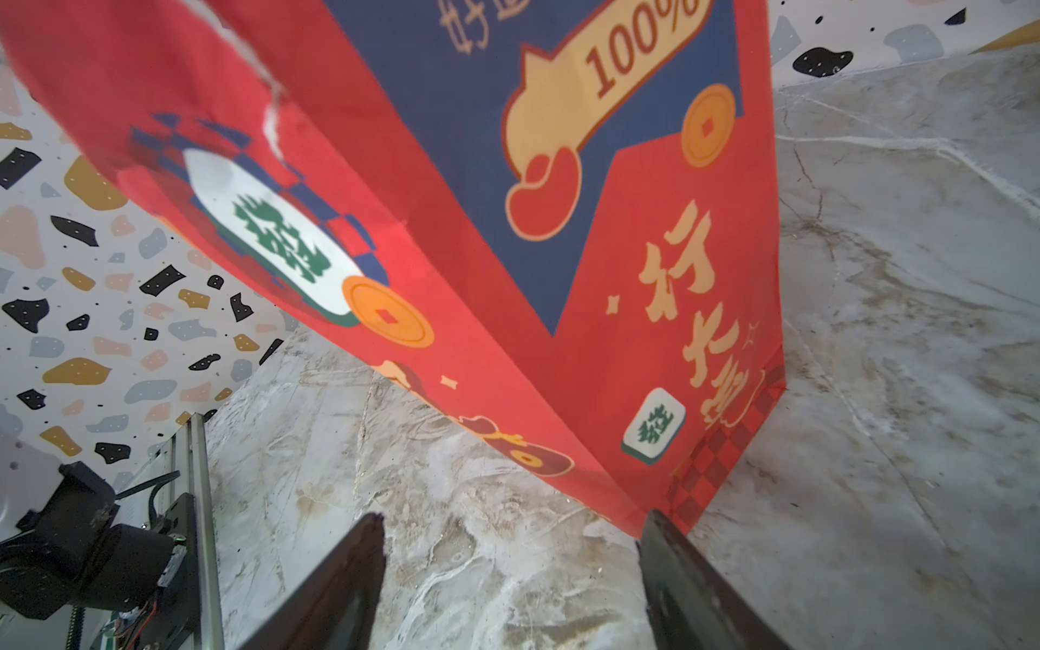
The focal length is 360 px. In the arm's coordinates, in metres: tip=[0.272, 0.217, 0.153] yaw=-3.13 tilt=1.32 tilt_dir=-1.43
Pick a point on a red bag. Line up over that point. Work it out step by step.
Red bag: at (485, 181)
Spot straight below the gripper: (640, 635)
Error right in the picture ≈ 0.027 m, after correcting for the viewing angle (in raw pixels, the point is left of the landing spot)
Error up in the picture ≈ 0.032 m
Picture right, in the arm's axes = (cos(yaw), sin(yaw)) = (cos(-3.13), sin(-3.13)) = (-1.000, -0.012)
Picture up, in the arm's axes = (-sin(yaw), cos(yaw)) = (0.012, -1.000)
Move = error right × picture right + error up × picture up = 0.027 × (-1.000, -0.012) + 0.032 × (0.012, -1.000) = (-0.027, -0.032) m
Target = tip + move = (0.272, 0.217) + (-0.027, -0.032) = (0.245, 0.185) m
Distance to move = √((-0.027)² + (-0.032)²) = 0.042 m
Lined up already (within 0.02 m)? 0.042 ≥ 0.02, so no
